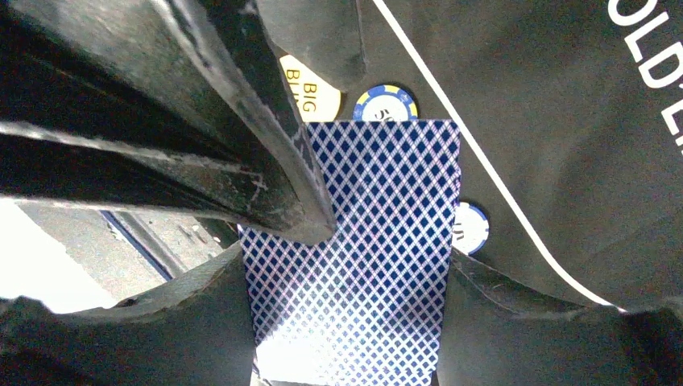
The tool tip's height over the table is 8.9 centimetres.
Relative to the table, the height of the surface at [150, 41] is 17.7 centimetres.
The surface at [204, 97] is 17.1 centimetres above the table.
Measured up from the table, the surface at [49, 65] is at 17.6 centimetres.
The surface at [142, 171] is 16.2 centimetres above the table.
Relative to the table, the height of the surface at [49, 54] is 17.7 centimetres.
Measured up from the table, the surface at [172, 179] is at 15.9 centimetres.
